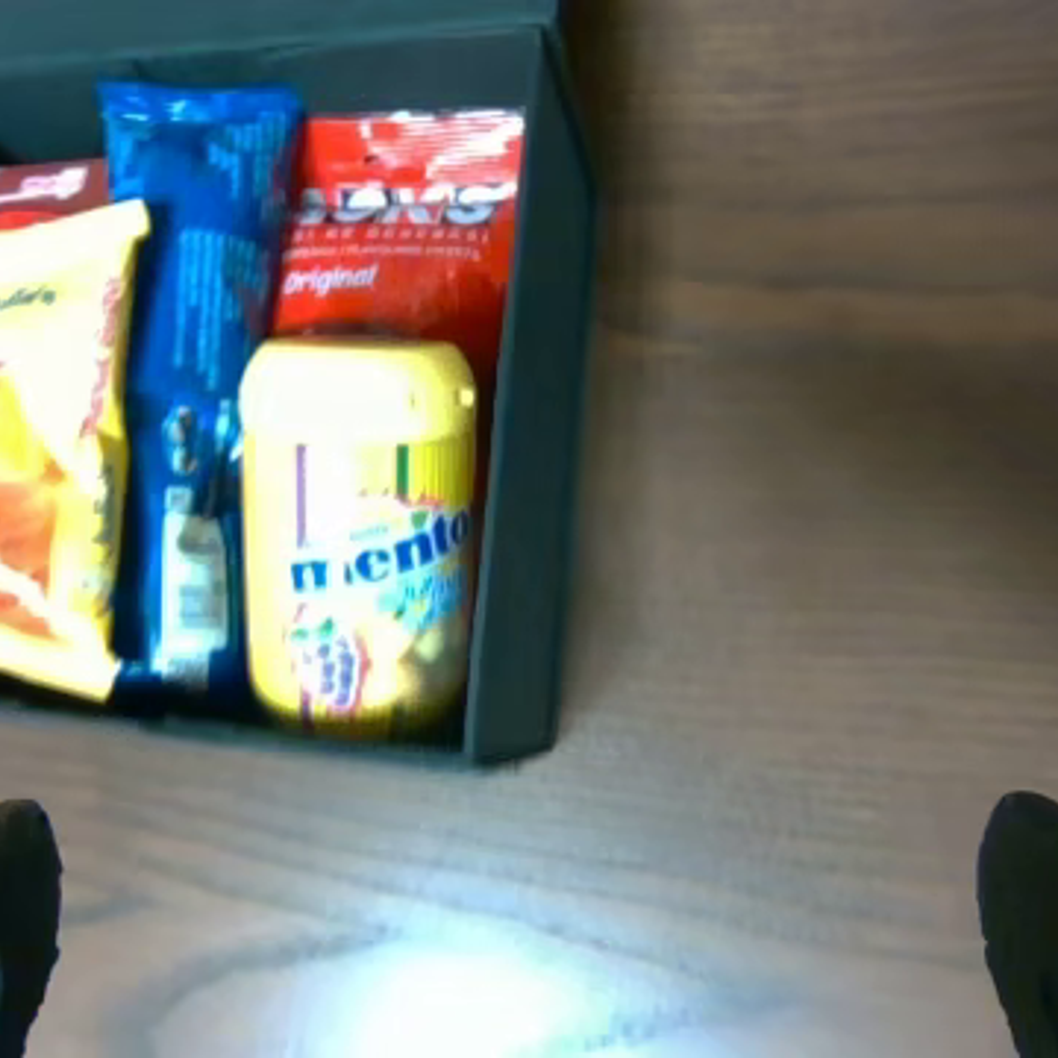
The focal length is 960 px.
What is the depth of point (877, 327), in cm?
27.7
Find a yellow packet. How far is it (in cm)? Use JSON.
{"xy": [27, 415], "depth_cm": 23.3}
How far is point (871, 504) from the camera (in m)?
0.269
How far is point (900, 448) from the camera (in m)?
0.270
